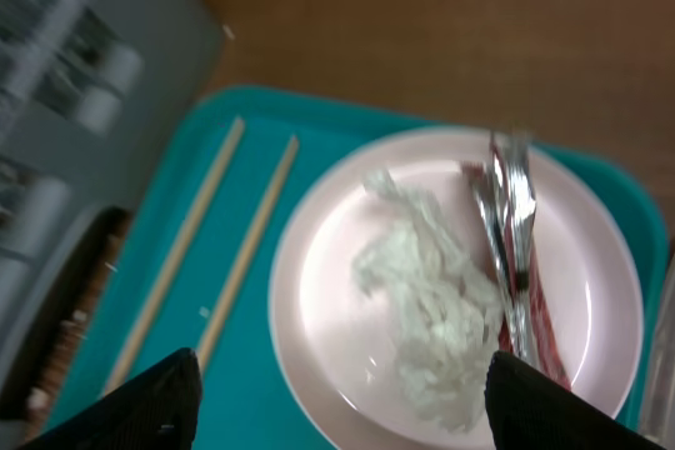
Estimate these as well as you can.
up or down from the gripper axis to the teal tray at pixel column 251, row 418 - Down.
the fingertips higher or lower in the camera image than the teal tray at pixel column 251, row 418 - Higher.
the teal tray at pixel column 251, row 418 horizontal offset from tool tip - 2.1 inches to the left.
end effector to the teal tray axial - 3.8 inches.
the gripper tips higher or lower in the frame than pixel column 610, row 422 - Higher.
